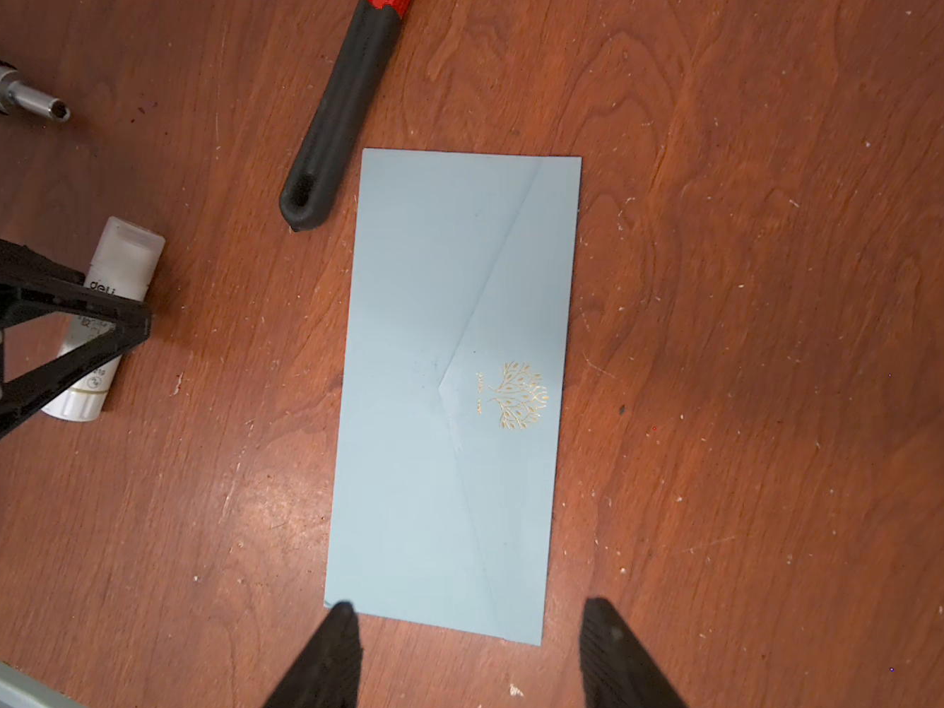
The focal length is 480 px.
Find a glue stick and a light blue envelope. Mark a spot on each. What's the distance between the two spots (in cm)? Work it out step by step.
Glue stick: at (124, 265), depth: about 24.4 cm
Light blue envelope: at (463, 262), depth: about 23.9 cm
Gap across the image: about 17.3 cm
Depth gap = 24.4 - 23.9 = 0.5 cm
Distance = sqrt(gap across the image^2 + depth gap^2) = sqrt(17.3^2 + 0.5^2) = 17.3 cm
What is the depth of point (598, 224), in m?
0.23
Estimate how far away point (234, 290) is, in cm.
25.5
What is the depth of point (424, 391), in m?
0.24
